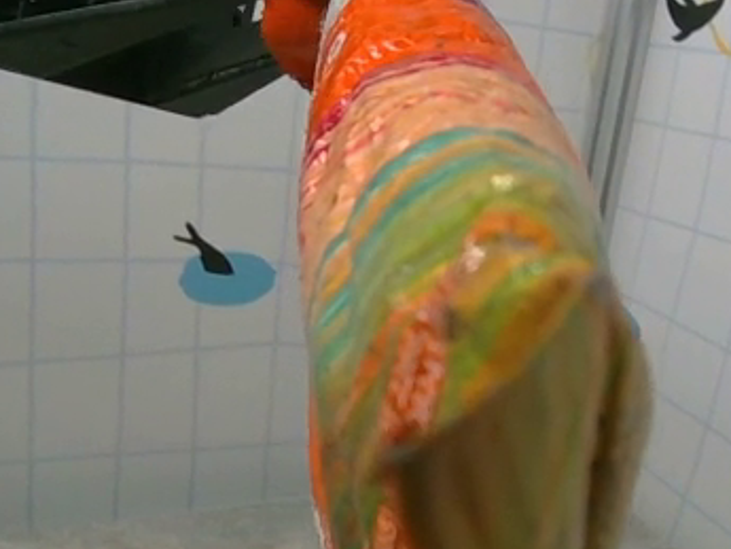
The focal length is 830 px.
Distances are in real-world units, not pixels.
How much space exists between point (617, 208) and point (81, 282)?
0.52 meters

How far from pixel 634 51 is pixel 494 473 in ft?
2.71

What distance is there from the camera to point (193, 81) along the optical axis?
19.8cm

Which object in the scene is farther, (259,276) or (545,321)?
(259,276)

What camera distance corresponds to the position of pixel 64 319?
703 millimetres

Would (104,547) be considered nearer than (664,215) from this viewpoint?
Yes

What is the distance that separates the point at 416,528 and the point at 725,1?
778mm

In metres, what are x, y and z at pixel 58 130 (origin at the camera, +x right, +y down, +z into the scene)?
(-0.234, -0.111, 0.656)

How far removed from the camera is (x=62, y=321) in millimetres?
702

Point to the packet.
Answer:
(429, 297)

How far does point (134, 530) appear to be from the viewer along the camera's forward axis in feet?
2.27

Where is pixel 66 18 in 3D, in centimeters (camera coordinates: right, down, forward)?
(-5.4, -4.7, 15.6)

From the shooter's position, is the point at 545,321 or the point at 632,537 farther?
the point at 632,537

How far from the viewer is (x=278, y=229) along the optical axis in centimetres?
75.0

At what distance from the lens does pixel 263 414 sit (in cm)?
80.1

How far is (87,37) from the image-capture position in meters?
0.16

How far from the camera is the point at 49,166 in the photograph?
2.173ft

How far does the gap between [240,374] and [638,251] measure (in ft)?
1.34
